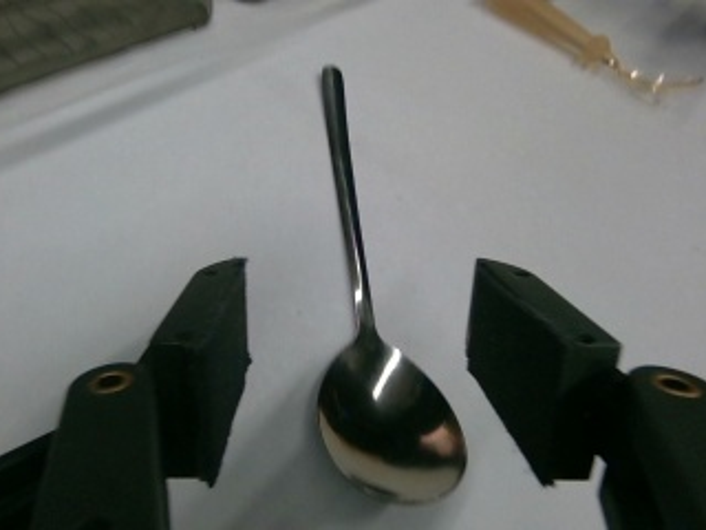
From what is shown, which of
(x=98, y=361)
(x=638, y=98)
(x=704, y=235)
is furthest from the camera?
(x=638, y=98)

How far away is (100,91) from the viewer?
18.1cm

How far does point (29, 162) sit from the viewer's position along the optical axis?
0.15 metres

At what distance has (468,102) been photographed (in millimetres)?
237

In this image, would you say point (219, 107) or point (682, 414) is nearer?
point (682, 414)

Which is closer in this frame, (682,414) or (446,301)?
(682,414)

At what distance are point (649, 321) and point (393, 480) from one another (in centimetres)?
12.3

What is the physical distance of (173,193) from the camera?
162 mm

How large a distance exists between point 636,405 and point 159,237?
0.438 ft

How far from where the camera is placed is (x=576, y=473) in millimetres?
77

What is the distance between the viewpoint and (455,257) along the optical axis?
0.579 ft

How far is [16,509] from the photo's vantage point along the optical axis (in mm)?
57

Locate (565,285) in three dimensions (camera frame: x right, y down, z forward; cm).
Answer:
(7.8, 0.8, 18.2)

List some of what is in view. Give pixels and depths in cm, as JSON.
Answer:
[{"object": "spoon", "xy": [387, 427], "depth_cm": 11.3}]

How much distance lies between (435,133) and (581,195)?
0.225ft

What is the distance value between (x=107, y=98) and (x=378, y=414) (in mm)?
158

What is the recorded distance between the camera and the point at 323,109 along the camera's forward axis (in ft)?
0.68

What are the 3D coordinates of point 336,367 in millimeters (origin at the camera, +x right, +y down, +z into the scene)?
(-5, 28, 132)
